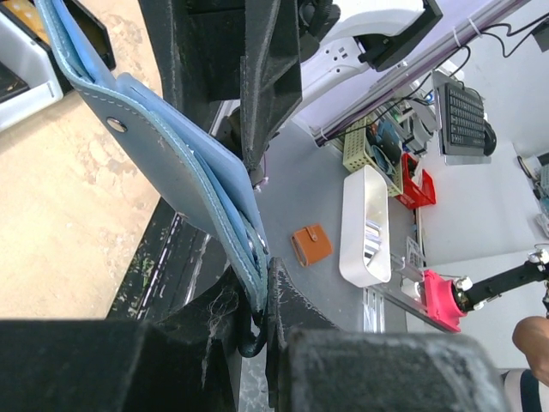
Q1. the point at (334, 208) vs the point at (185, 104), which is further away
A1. the point at (334, 208)

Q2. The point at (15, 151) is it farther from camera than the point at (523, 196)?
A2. no

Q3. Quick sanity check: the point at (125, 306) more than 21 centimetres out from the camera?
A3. yes

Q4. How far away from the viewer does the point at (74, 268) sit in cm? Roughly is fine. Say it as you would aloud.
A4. forty-four centimetres

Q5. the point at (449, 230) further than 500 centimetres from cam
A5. no

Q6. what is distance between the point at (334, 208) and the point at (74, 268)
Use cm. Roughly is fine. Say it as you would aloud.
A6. sixty-three centimetres

